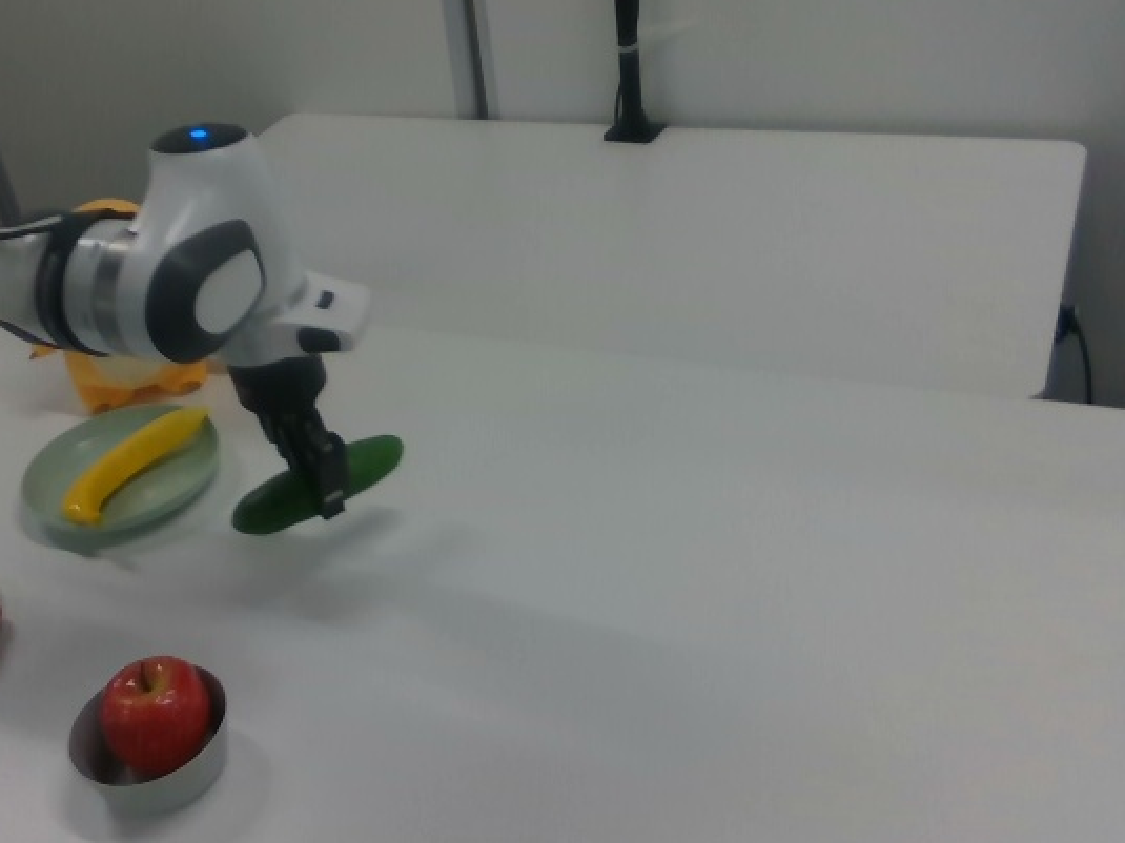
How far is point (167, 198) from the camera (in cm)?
86.3
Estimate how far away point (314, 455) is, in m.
1.004
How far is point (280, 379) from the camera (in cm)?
98.9
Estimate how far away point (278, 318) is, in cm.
94.8
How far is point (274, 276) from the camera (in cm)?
94.1
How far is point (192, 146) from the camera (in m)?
0.875
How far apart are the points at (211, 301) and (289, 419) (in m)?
0.186
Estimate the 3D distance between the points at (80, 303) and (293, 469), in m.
0.304
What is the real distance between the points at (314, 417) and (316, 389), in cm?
2.3
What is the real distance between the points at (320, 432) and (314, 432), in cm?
0.5
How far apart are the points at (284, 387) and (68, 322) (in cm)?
18.4
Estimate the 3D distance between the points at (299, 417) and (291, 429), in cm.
2.4
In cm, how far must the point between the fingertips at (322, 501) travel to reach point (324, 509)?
3.4
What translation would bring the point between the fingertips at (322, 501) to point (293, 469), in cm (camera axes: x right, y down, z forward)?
-2.5, -2.8, -0.2
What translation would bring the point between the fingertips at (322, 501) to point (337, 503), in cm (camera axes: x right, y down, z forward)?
1.6, -0.1, -3.8
